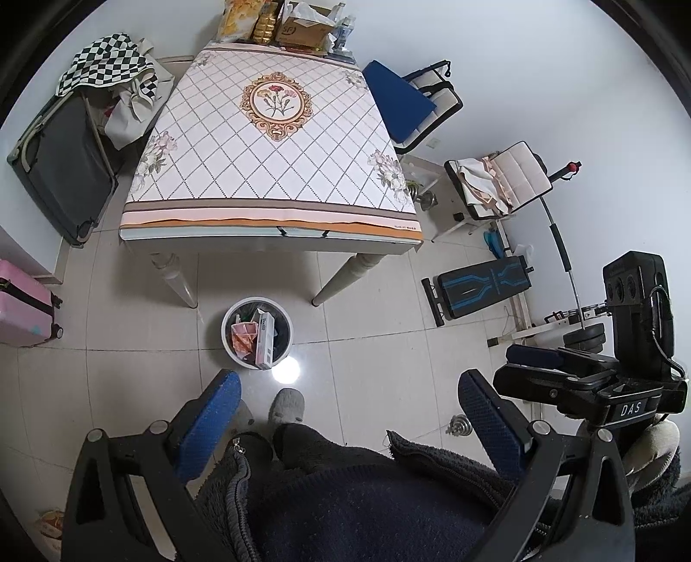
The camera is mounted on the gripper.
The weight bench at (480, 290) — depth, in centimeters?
Depth: 157.8 centimeters.
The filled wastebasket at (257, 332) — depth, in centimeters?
Depth: 86.6 centimeters.
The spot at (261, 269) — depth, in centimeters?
Depth: 118.8 centimeters.
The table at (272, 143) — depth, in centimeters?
Depth: 54.6 centimeters.
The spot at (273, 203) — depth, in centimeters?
Depth: 50.0 centimeters.
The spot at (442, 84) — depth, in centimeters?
Depth: 100.8 centimeters.
